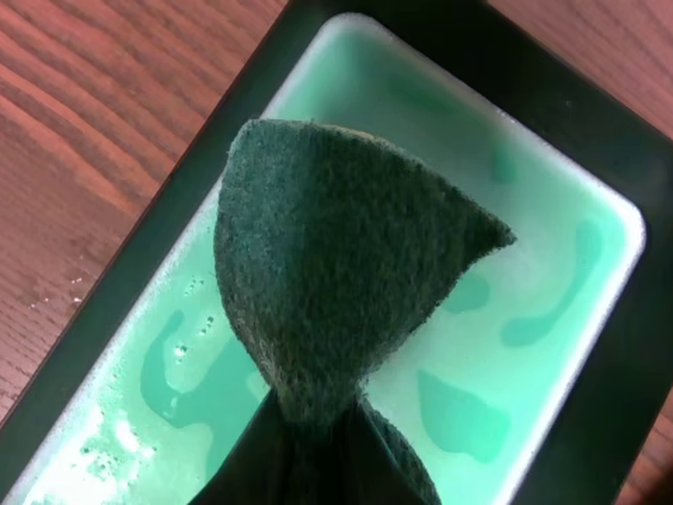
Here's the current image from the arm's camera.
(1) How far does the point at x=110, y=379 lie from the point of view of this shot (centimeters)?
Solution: Roughly 16.6 centimeters.
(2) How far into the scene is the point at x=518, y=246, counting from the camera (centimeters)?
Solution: I'd say 20.2 centimeters.
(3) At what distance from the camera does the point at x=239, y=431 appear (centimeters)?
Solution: The depth is 17.6 centimeters.
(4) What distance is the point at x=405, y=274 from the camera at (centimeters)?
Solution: I'd say 8.6 centimeters.
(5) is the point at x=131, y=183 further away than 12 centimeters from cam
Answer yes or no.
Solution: Yes.
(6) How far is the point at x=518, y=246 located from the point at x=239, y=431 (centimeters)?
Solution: Around 14.0 centimeters.
